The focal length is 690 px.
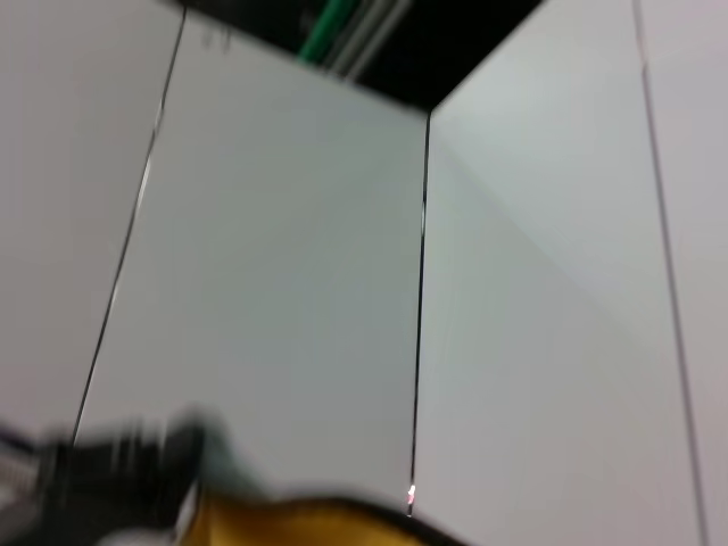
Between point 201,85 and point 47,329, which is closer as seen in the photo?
point 47,329

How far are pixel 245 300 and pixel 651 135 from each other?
466 millimetres

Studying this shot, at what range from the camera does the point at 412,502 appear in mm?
840

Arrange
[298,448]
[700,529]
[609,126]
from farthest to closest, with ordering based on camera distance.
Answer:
1. [298,448]
2. [609,126]
3. [700,529]

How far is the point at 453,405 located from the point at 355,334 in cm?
15.1

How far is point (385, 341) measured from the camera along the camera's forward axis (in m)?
0.895

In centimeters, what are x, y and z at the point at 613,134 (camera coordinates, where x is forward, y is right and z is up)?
(63.2, 22.0, 12.8)

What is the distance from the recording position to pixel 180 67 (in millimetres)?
837

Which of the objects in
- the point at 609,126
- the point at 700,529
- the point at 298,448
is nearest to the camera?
the point at 700,529

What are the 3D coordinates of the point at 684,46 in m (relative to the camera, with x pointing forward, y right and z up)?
(0.568, 0.255, 0.187)

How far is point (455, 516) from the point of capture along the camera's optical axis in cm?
76.7

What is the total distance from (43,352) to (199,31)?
0.430 meters

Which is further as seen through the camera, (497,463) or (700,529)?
(497,463)

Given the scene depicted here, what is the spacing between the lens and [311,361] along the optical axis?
0.828m

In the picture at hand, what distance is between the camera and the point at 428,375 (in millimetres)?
881

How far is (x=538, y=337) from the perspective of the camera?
0.682m

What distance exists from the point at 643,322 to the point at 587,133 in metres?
0.210

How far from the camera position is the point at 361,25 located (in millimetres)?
1093

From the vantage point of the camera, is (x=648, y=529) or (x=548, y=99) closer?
(x=648, y=529)

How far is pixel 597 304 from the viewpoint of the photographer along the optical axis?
607 mm

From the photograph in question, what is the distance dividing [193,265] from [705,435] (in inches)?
21.33

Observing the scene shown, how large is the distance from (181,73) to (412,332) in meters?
0.437

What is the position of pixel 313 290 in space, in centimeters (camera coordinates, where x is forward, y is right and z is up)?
(85.7, -7.3, -2.0)
